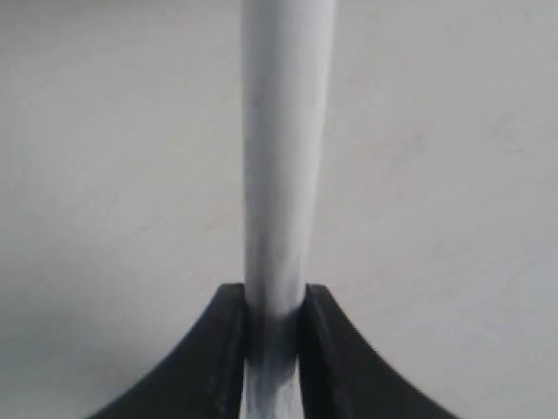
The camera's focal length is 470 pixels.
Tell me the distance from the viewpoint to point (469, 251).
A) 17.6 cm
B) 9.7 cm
A) 17.6 cm
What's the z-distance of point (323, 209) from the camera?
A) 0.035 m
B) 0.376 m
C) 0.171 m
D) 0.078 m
C) 0.171 m
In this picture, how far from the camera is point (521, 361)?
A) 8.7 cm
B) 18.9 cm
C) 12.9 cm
B) 18.9 cm
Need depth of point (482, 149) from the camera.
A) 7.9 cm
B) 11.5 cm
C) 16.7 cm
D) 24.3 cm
C) 16.7 cm
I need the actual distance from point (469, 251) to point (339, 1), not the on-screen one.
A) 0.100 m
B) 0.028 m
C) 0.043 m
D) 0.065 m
A) 0.100 m
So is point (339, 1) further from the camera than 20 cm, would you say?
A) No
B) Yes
A) No
